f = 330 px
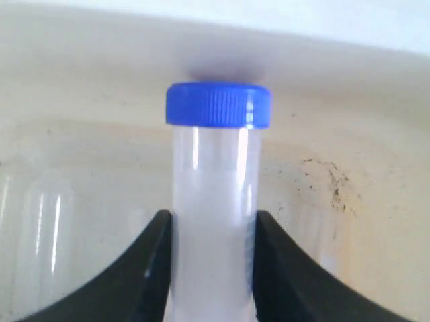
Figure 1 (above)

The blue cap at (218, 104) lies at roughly 3.5 inches from the camera.
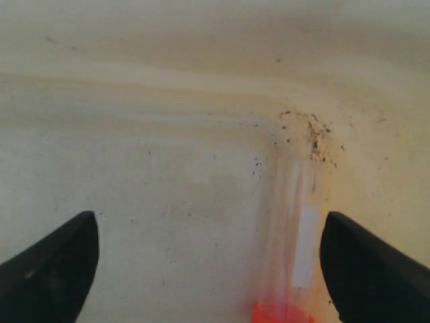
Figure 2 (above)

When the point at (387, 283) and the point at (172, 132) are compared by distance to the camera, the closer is the point at (387, 283).
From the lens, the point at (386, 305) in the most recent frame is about 3.3 inches away.
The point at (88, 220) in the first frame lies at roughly 8.7 inches from the camera.
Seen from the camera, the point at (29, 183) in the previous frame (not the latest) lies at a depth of 8.8 inches.
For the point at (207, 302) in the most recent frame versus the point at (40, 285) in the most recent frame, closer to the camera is the point at (40, 285) in the most recent frame.
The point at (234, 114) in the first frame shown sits 3.5 inches from the camera.
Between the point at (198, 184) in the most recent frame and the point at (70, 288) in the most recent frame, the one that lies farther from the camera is the point at (198, 184) in the most recent frame.
